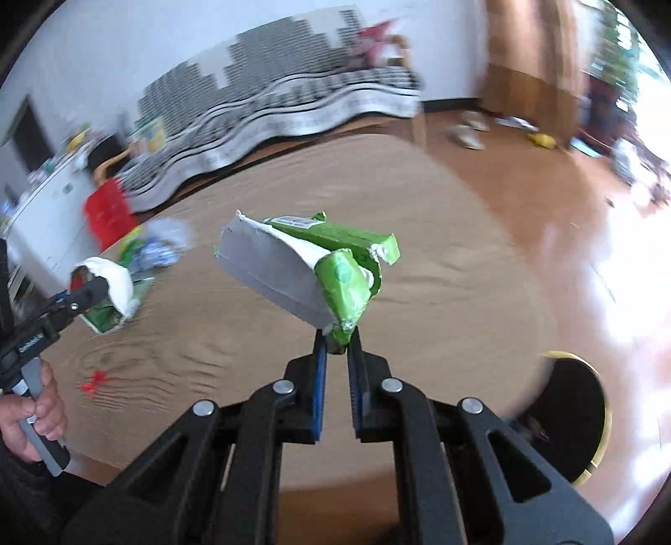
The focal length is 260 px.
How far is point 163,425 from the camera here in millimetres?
189

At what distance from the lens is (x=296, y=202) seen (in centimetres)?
35.9

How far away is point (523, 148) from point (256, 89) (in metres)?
1.58

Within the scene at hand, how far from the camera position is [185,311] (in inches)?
11.05

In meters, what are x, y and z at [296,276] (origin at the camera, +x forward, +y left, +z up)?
(0.113, 0.018, -0.001)

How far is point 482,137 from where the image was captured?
1222mm

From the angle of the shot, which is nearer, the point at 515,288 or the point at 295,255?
the point at 295,255

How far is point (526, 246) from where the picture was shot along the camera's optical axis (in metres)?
0.71

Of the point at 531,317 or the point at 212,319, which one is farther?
the point at 212,319

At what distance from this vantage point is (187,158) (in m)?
0.88

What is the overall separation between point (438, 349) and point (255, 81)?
155.7cm

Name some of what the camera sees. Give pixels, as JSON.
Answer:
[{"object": "red chair", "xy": [109, 206]}, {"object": "small red scrap", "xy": [94, 380]}]

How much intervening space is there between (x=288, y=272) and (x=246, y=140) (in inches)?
39.64

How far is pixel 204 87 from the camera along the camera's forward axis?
1.05 m

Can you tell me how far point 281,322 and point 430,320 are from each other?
137 mm

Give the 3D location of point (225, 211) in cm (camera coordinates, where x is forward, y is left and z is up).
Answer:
(40.3, 19.1, 10.8)

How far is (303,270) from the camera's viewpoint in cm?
11.0

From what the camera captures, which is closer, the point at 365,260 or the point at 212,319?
the point at 365,260
